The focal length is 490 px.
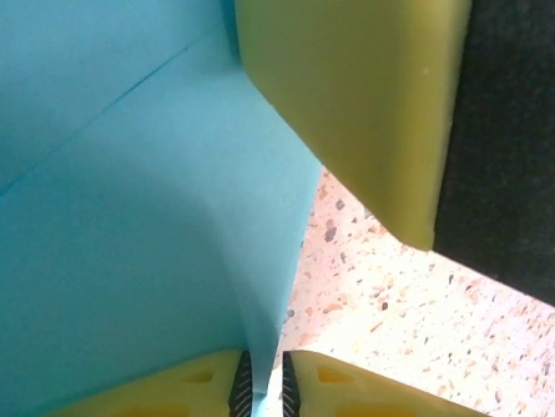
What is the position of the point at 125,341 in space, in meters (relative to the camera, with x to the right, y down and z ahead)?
(-0.025, 0.021, 0.078)

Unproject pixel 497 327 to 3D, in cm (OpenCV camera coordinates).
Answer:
(6.3, 3.4, 14.3)

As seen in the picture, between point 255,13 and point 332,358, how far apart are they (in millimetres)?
57

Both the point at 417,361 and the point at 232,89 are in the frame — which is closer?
the point at 232,89

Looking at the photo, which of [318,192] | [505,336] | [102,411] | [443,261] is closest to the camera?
[102,411]

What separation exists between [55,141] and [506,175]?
54 millimetres

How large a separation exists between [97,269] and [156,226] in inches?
0.42

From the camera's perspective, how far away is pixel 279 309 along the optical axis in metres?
0.094

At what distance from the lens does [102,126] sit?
6.6 centimetres

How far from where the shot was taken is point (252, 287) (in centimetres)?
8.9

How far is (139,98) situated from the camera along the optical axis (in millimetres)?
67

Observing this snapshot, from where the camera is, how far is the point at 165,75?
0.068 metres

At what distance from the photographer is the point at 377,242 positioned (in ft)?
0.341

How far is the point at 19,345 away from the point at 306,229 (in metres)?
0.051

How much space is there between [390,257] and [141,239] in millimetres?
57

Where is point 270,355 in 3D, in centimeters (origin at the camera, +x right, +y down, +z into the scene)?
(-0.2, 2.9, 9.6)

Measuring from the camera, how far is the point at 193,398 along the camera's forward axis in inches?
2.77

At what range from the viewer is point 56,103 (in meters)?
0.061

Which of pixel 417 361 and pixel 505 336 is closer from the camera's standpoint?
pixel 417 361

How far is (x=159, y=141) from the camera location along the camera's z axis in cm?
7.1

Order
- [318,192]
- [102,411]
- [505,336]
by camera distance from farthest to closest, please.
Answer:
[505,336] → [318,192] → [102,411]

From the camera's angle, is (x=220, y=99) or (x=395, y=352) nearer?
(x=220, y=99)

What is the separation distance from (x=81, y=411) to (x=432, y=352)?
92 millimetres
